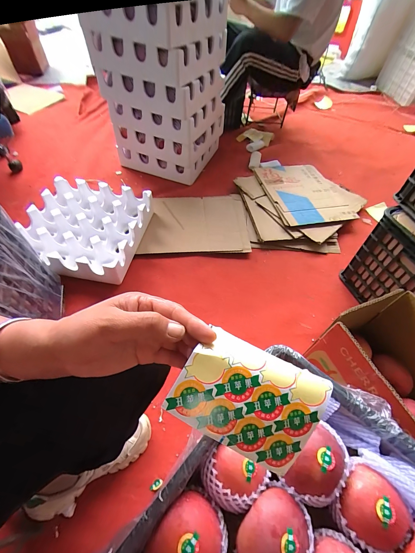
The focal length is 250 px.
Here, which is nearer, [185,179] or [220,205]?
[220,205]

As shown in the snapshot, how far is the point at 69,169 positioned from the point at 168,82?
761 millimetres

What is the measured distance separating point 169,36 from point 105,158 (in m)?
0.700

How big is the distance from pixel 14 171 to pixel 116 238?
2.993ft

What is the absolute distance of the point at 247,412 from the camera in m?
0.196

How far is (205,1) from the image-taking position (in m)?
1.363

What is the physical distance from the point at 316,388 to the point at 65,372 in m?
0.222

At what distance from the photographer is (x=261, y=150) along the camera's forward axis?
162.2cm

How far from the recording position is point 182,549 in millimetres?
299

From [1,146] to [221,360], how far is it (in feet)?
5.823

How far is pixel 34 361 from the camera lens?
0.234 metres

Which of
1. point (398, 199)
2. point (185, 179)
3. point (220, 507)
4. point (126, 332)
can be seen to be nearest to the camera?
point (126, 332)

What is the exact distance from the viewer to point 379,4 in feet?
4.818

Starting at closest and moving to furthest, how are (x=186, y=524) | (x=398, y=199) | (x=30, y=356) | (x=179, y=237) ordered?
(x=30, y=356)
(x=186, y=524)
(x=398, y=199)
(x=179, y=237)

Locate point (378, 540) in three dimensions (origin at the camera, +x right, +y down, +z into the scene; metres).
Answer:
(0.221, 0.341, 0.328)

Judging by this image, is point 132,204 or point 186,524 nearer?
point 186,524

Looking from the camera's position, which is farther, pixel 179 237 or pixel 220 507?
pixel 179 237

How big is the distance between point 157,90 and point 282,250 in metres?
0.906

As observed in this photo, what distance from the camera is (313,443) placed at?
14.43 inches

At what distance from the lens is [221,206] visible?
1232mm

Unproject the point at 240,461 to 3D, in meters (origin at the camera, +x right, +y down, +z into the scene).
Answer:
(0.046, 0.263, 0.361)

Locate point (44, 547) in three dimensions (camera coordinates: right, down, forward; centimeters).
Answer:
(-32.4, 54.0, 50.6)

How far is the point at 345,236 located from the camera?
1.111 meters
